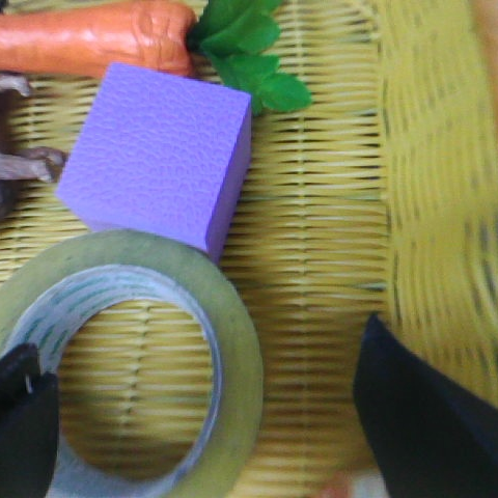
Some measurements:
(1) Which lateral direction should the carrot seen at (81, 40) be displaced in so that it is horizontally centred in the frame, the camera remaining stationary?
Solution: Right
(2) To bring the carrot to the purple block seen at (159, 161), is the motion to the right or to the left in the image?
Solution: Right
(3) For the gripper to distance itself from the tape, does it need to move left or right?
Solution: Right
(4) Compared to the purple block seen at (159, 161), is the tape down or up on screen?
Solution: Down
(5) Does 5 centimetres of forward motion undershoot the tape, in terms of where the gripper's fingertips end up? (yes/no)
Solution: Yes
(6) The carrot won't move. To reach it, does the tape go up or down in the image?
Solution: Up
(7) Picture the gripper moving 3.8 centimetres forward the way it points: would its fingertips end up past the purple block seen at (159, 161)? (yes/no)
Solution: No
